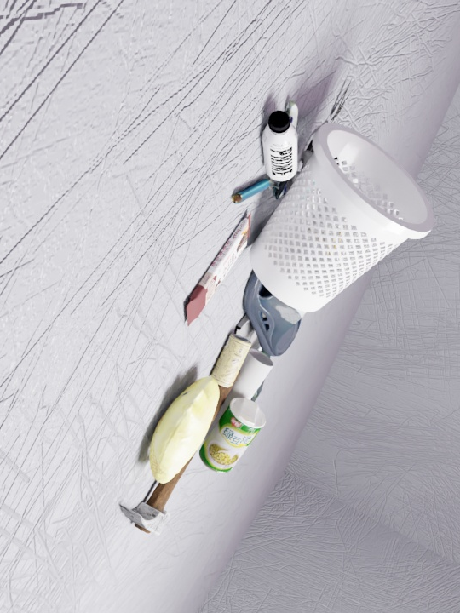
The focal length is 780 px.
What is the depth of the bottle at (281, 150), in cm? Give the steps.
Opposite edges: (278, 110), (283, 181)
Real size ≈ 8.5 cm
Size in pixels = √((283 - 278)² + (181 - 110)²) = 71 px
Distance = focal length · real size / size in pixels = 780 · 8.5 / 71 = 93.4 cm
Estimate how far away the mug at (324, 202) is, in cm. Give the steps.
Opposite edges: (294, 212), (357, 212)
Real size ≈ 10.6 cm
Size in pixels = 357 - 294 = 63 px
Distance = focal length · real size / size in pixels = 780 · 10.6 / 63 = 131.2 cm
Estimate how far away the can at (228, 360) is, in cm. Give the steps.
Opposite edges: (242, 336), (218, 385)
Real size ≈ 8.8 cm
Size in pixels = √((242 - 218)² + (385 - 336)²) = 55 px
Distance = focal length · real size / size in pixels = 780 · 8.8 / 55 = 124.8 cm
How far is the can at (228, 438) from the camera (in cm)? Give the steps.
Opposite edges: (255, 402), (208, 468)
Real size ≈ 13.5 cm
Size in pixels = √((255 - 208)² + (468 - 402)²) = 81 px
Distance = focal length · real size / size in pixels = 780 · 13.5 / 81 = 130.0 cm
